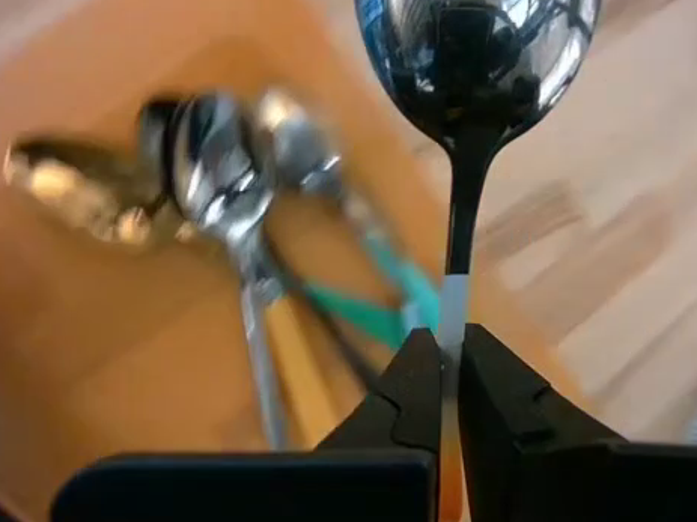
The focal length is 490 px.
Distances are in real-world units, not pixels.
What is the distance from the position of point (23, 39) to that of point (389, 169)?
0.552 ft

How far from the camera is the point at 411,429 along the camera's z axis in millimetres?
62

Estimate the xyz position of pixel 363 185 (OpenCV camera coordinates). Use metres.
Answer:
(0.008, -0.038, 0.250)

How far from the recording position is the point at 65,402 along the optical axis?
233 millimetres

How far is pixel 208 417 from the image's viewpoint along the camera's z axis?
0.807 feet

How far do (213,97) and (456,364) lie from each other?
15.9cm

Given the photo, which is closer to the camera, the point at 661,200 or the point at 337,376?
the point at 337,376

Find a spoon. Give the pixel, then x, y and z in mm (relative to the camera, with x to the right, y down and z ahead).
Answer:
(476, 54), at (23, -37, 84)

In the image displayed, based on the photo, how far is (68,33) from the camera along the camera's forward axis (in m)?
0.220

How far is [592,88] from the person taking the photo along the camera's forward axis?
10.76 inches

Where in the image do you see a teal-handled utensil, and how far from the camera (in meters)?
(365, 316), 0.252 meters

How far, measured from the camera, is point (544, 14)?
0.083 metres

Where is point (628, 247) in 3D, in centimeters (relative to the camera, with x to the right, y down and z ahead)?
(17.5, -0.8, 28.9)

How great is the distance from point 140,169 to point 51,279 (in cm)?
6.8

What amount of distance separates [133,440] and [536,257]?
0.231m

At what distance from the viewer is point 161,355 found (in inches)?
9.41

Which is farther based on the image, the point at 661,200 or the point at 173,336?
the point at 661,200

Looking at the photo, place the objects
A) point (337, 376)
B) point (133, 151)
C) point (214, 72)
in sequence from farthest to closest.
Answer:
point (337, 376) > point (214, 72) > point (133, 151)

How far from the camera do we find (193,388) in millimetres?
243
